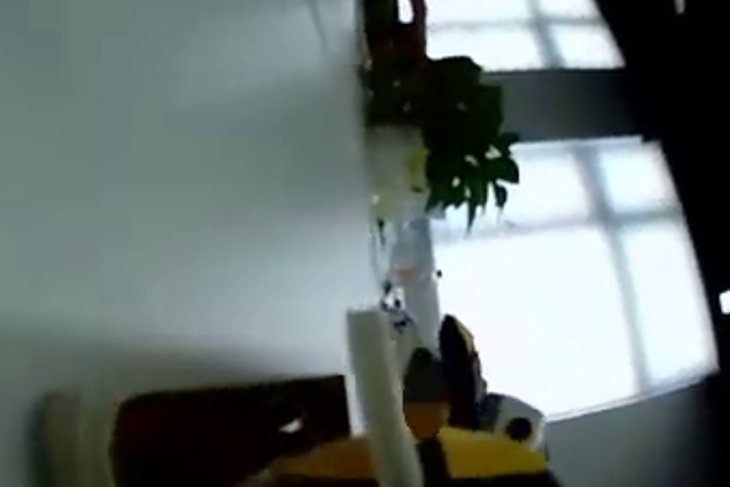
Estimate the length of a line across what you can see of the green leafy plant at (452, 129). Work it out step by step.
Physical size ≈ 40.9 cm
Opposite edges: (411, 69), (504, 206)
Size in pixels = √((504 - 411)² + (206 - 69)²) = 166 px
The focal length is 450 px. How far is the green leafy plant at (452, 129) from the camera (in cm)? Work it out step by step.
Distance from the camera = focal length × physical size / size in pixels = 450 × 40.9 / 166 = 110.9 cm
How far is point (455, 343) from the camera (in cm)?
36.9
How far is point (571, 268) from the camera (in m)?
2.65
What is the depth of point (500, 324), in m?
2.54
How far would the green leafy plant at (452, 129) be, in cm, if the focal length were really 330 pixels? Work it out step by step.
Distance from the camera = focal length × physical size / size in pixels = 330 × 40.9 / 166 = 81.3 cm
